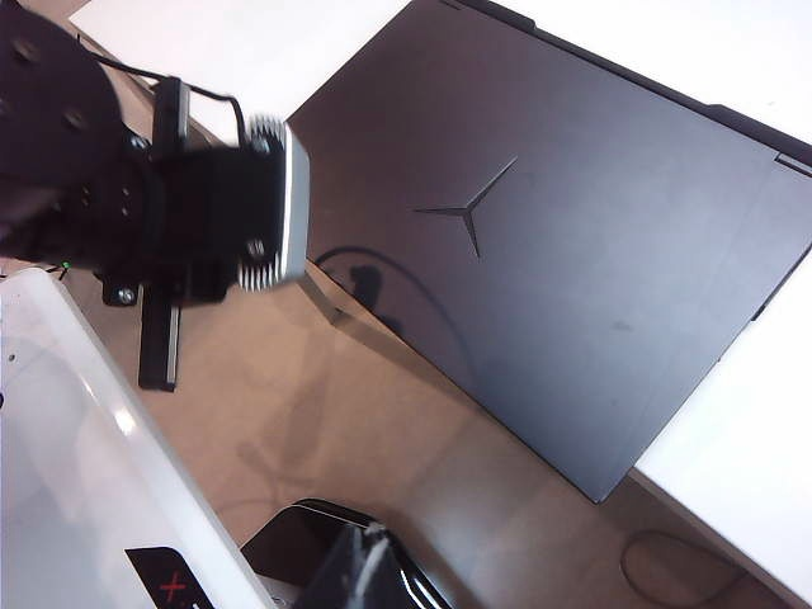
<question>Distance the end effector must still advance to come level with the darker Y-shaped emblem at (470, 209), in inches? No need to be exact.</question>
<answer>12 in</answer>
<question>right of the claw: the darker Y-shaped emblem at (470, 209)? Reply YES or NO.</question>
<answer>YES</answer>
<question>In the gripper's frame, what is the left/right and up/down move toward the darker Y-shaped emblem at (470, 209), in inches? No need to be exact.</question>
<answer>2 in right, then 3 in down</answer>
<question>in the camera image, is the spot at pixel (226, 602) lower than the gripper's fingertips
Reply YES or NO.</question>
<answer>YES</answer>
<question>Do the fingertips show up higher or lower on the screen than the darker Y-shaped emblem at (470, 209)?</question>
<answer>lower</answer>
